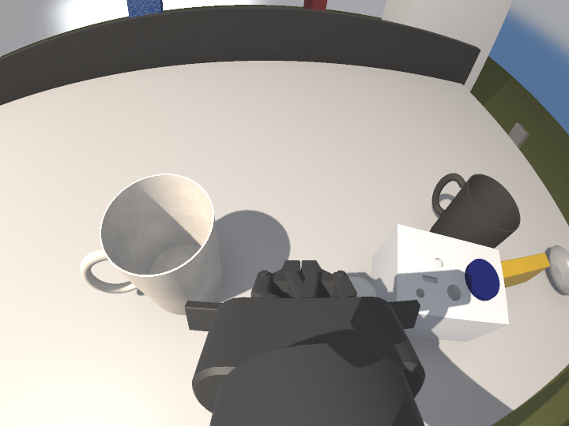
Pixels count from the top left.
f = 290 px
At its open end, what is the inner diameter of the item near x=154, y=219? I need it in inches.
4 in.
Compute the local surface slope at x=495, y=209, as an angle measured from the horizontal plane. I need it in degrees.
89°.
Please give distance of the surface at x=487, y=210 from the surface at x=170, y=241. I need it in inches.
16 in.
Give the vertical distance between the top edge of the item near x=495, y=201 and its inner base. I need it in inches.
4 in.
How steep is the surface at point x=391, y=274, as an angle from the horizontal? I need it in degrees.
90°.
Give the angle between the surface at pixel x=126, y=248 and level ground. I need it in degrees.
88°.
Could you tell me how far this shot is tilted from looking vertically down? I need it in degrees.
36°.
